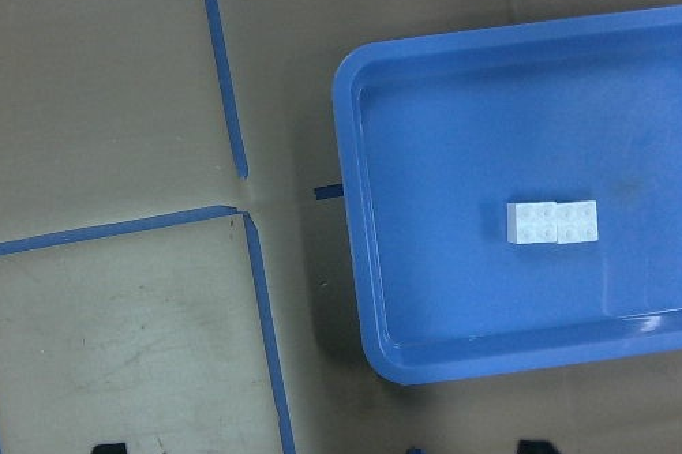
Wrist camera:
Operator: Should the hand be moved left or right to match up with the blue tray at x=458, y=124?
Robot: Right
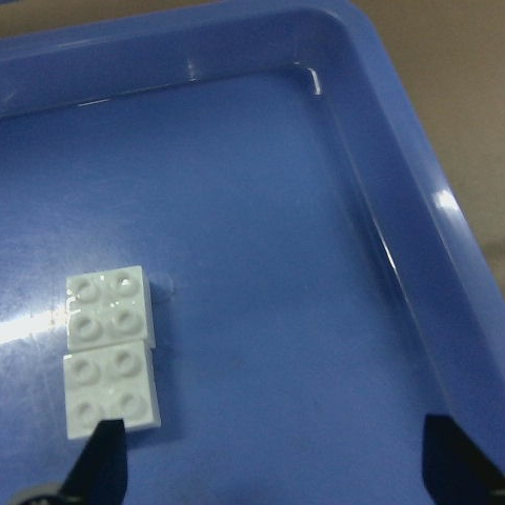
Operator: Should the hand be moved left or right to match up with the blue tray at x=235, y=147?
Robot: Left
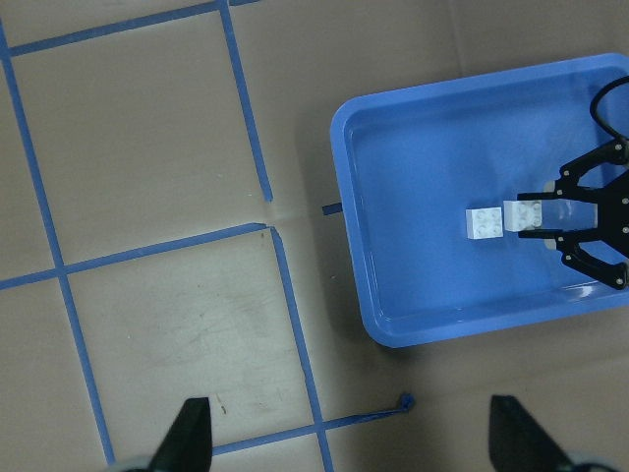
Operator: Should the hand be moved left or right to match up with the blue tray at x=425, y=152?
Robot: Right
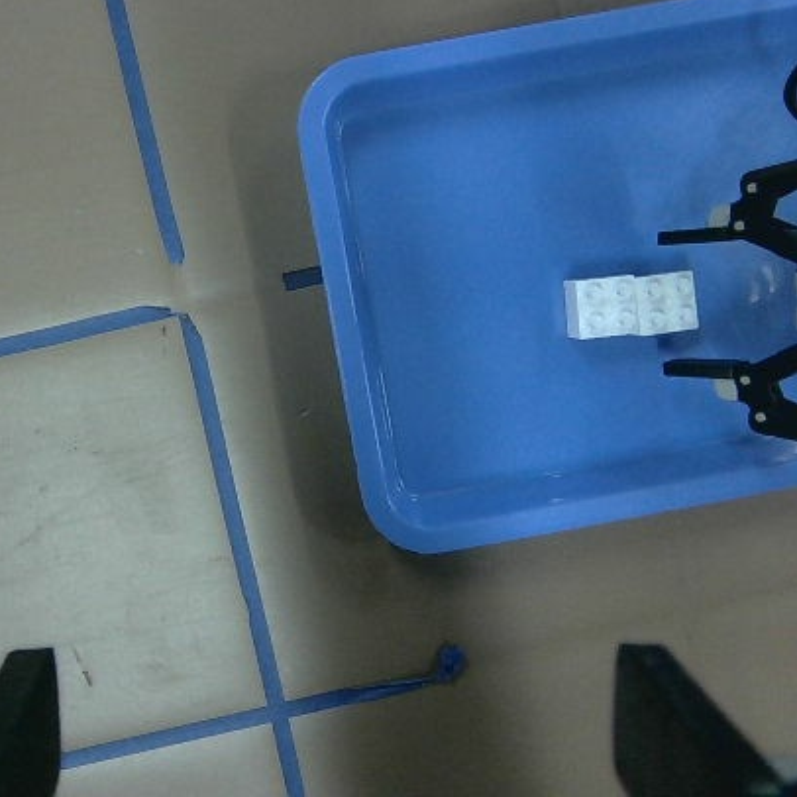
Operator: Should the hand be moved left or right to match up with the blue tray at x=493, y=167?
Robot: Right
